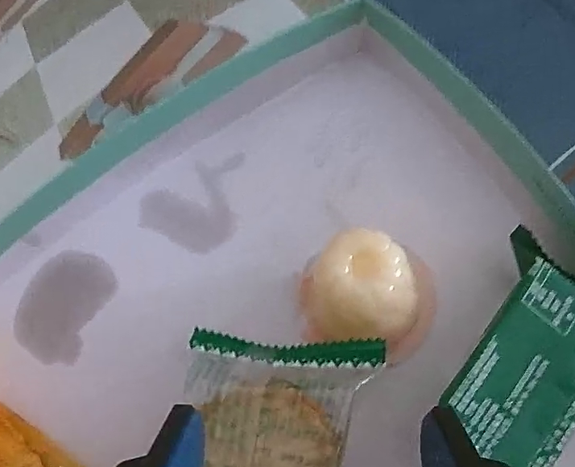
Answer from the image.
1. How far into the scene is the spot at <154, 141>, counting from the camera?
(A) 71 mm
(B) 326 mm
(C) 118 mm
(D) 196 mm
D
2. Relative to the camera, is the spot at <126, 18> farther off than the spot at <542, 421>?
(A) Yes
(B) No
A
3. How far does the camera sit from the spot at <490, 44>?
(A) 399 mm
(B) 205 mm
B
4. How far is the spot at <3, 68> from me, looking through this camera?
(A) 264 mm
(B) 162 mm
A
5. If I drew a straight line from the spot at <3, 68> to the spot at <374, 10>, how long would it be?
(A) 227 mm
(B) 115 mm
A
